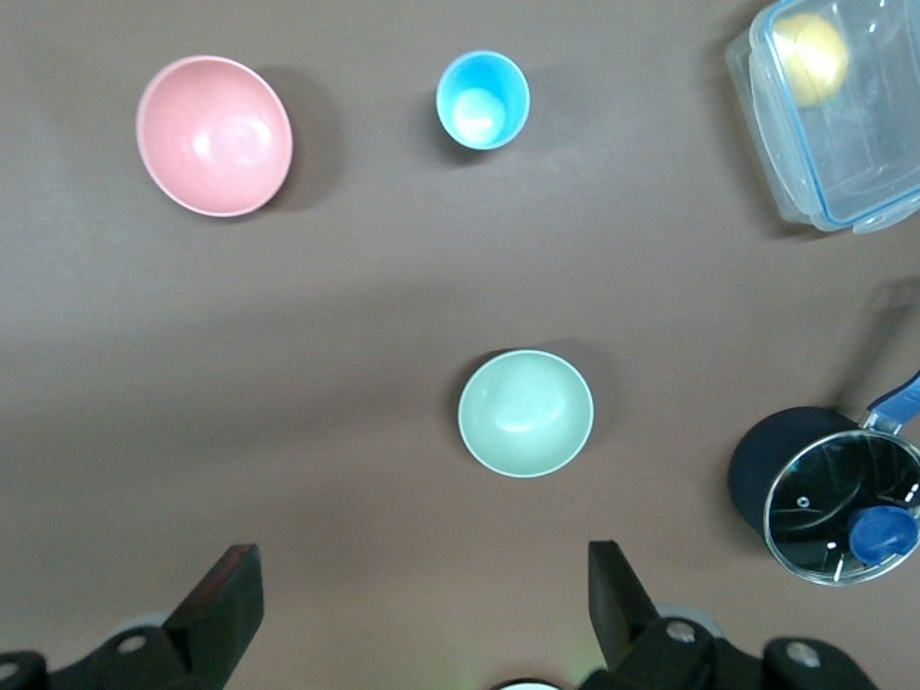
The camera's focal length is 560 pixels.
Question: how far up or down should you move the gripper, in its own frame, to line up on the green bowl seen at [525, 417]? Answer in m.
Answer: down 0.068 m

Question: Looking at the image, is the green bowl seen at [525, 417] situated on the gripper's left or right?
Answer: right

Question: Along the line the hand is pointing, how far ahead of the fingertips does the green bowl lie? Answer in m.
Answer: 0.437 m

